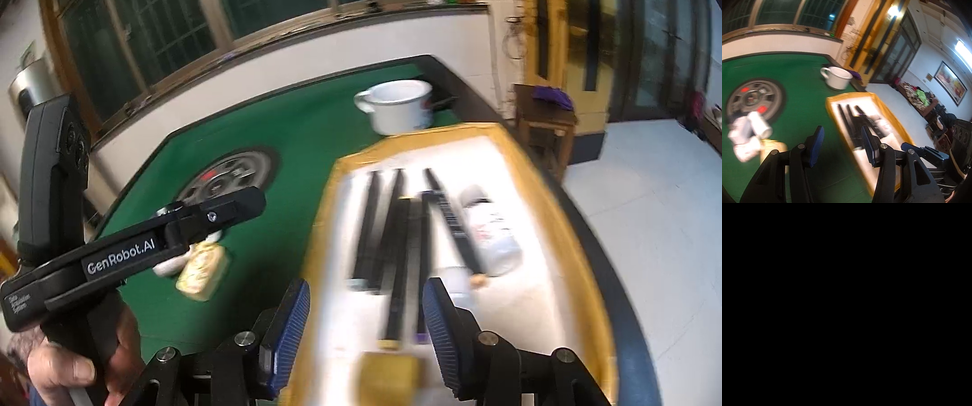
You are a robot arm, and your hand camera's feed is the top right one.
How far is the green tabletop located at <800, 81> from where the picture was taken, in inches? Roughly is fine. 13in.
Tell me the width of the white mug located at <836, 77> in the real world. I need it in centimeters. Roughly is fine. 12cm.
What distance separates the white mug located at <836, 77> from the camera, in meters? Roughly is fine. 0.32m.
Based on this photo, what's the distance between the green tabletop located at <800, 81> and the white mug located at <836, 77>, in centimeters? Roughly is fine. 14cm.
